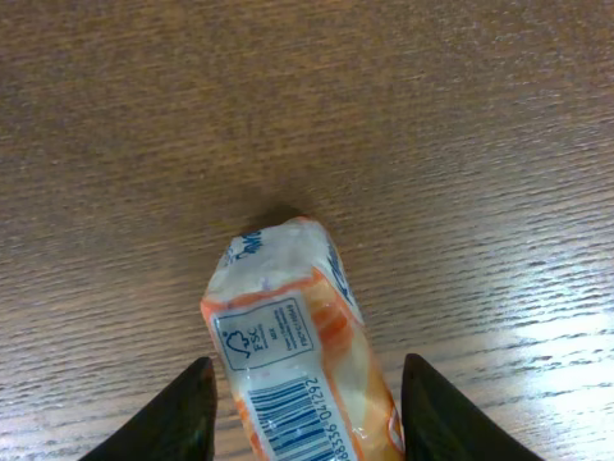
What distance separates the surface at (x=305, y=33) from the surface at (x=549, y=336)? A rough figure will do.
Just about 5 inches.
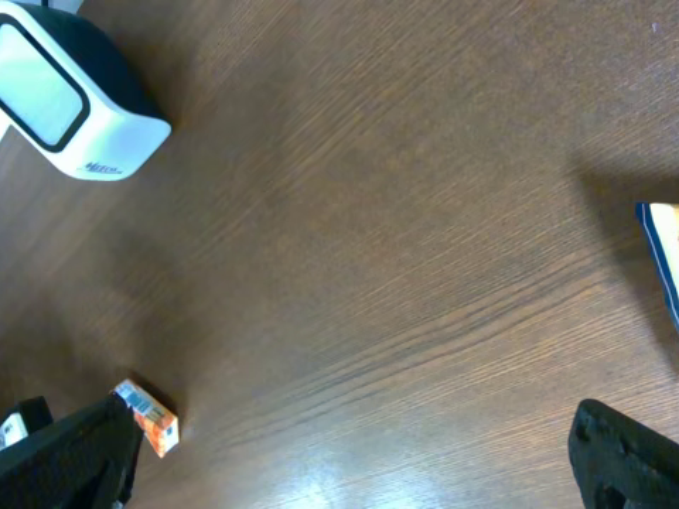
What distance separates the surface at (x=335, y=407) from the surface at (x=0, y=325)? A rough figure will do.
Just about 19 inches.
